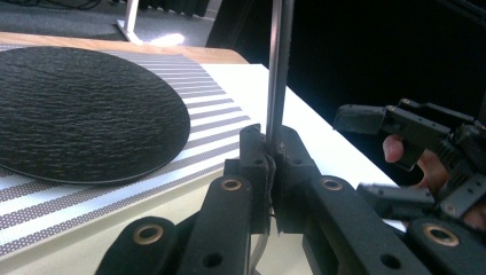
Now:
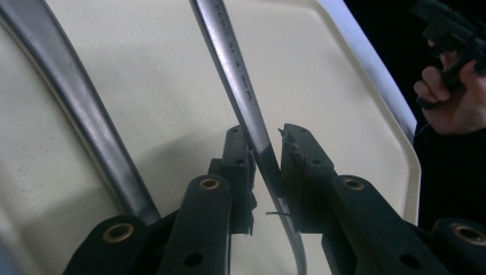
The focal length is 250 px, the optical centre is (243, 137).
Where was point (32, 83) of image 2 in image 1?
out of view
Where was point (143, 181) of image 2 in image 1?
out of view
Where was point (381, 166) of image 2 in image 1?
out of view
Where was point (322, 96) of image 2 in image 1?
[276, 264]
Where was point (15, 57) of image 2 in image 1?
out of view
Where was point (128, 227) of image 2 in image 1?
on the gripper
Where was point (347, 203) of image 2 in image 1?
on the gripper
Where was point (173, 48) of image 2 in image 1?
out of view
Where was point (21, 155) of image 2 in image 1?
out of view
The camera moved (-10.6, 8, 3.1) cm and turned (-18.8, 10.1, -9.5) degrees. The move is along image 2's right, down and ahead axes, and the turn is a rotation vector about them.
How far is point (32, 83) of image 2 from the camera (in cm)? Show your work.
Match in image 1: out of view, so can't triangulate
Depth by eye ≈ 8.5 cm
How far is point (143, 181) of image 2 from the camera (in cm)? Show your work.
Match in image 1: out of view, so can't triangulate
Depth by eye ≈ 9.4 cm
